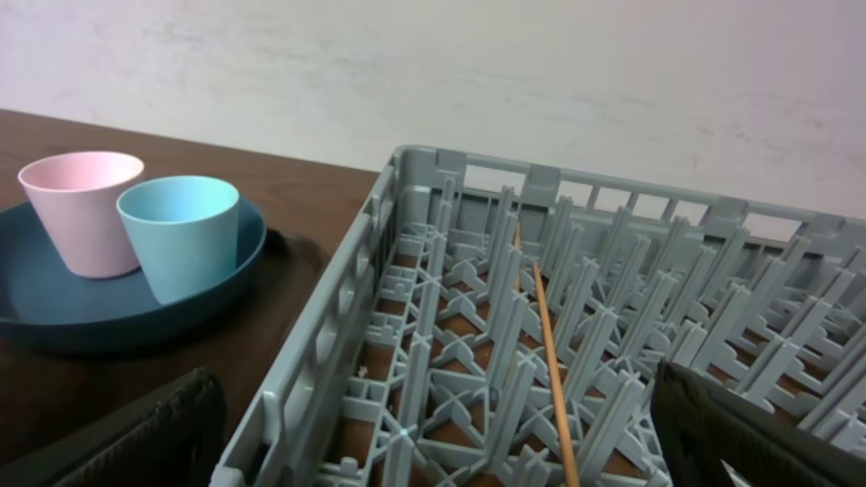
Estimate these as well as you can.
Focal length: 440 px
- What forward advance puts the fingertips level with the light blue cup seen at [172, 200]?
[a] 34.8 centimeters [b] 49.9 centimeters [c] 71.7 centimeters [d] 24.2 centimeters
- d
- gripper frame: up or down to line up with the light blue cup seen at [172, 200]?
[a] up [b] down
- b
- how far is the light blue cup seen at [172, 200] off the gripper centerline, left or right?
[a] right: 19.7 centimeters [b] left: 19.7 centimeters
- b
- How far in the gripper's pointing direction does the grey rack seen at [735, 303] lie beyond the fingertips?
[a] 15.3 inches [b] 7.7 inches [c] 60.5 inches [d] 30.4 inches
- b
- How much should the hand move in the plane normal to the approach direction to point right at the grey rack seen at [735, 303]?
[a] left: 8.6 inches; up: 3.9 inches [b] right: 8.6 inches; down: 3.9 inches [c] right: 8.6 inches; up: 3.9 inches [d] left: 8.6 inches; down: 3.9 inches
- b
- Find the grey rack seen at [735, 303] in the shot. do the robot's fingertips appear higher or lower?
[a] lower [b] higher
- a
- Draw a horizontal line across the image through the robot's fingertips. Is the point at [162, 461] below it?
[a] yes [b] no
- a
